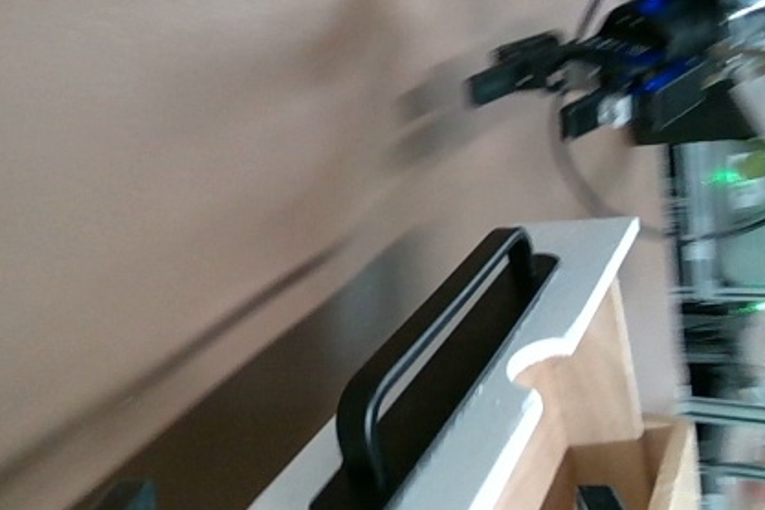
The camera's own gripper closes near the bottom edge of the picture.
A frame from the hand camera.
Input: In the direction the fingers point, how far is the handle located at (426, 378) ahead of the jaws? No need to be exact.
Output: Around 12 cm
Input: Is the closest approach of the TCP's axis to the handle located at (426, 378) within 0.7 cm? Yes or no?
Output: No
